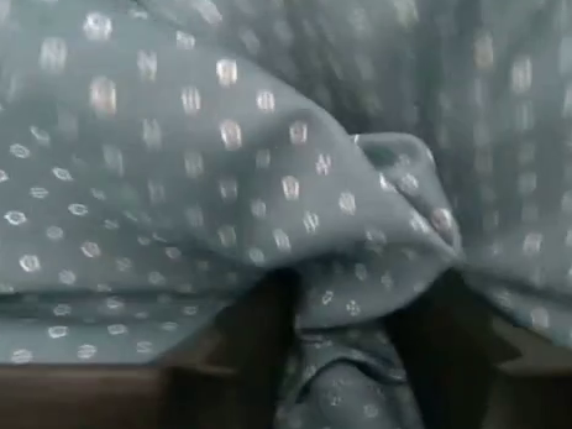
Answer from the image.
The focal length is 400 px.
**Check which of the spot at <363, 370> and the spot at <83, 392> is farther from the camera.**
spot at <363, 370>

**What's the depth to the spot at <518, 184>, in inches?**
3.7

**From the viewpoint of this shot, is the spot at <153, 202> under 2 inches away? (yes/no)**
no

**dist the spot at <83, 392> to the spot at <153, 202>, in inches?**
2.4

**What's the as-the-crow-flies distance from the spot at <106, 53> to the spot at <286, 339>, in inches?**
2.9

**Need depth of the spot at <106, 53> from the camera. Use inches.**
3.4

